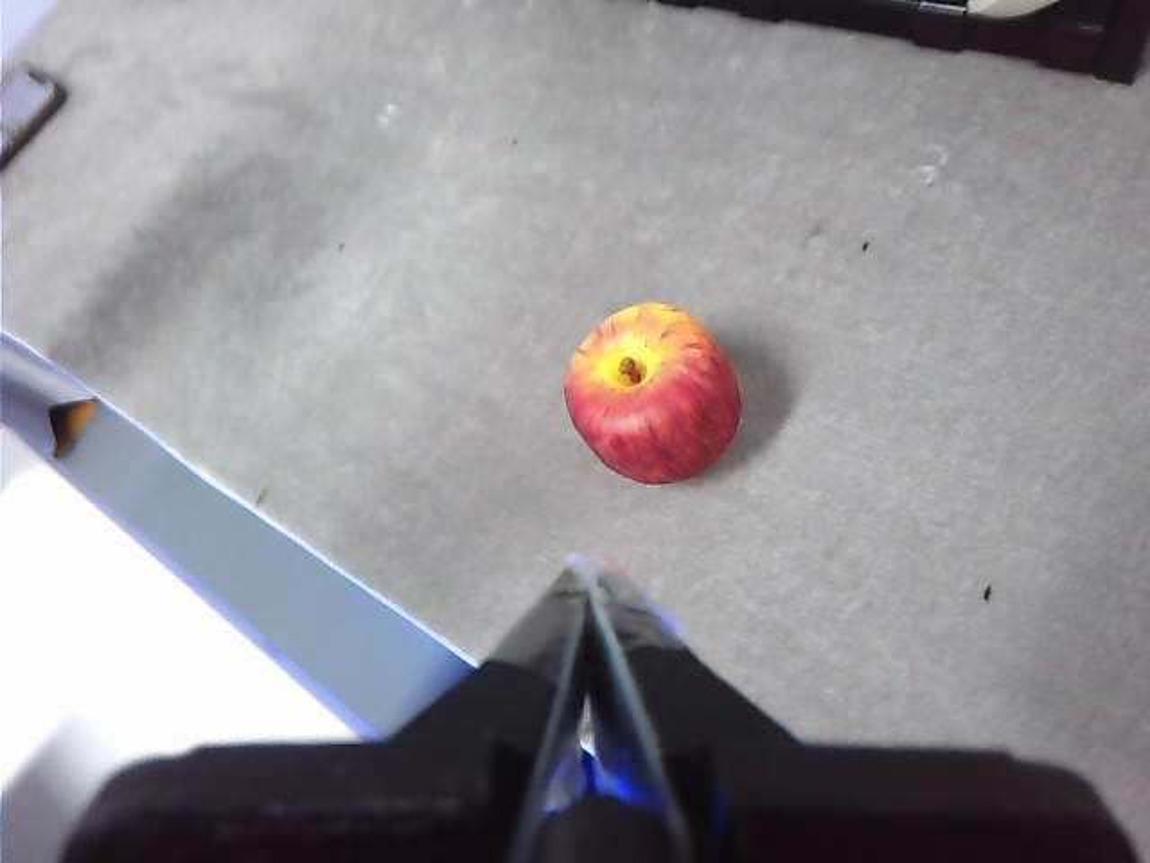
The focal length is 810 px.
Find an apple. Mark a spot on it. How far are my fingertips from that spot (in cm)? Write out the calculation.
Where the fingertips would meet: pixel (588, 584), depth ≈ 13.4 cm
Apple: pixel (653, 385), depth ≈ 31.5 cm
Forward = object depth - fingertip depth = 31.5 - 13.4 = 18.1 cm
Right of the fingertips ≈ 2.5 cm
Down from the fingertips ≈ -4.3 cm
Distance = sqrt(forward^2 + right^2 + down^2) = sqrt(18.1^2 + 2.5^2 + (-4.3)^2) = 18.8 cm
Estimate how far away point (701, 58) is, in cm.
46.2
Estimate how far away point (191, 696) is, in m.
0.396
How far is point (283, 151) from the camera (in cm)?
54.9
